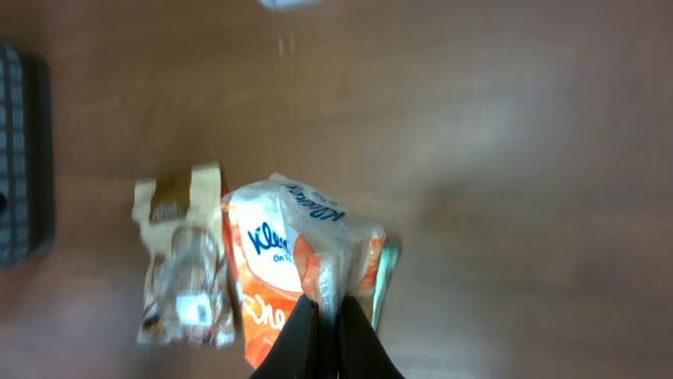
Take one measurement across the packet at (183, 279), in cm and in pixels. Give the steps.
True span ≈ 21.8 cm
Edges: (179, 175), (186, 340)
Span in pixels = √((186 − 179)² + (340 − 175)²) = 165 px
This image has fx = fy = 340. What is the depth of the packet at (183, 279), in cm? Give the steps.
Depth = focal length × true span / span in pixels = 340 × 21.8 / 165 = 44.9 cm
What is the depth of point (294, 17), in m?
0.411
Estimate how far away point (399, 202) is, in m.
0.371
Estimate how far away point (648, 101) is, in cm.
29.4
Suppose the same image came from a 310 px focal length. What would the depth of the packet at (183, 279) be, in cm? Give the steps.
Depth = focal length × true span / span in pixels = 310 × 21.8 / 165 = 41.0 cm
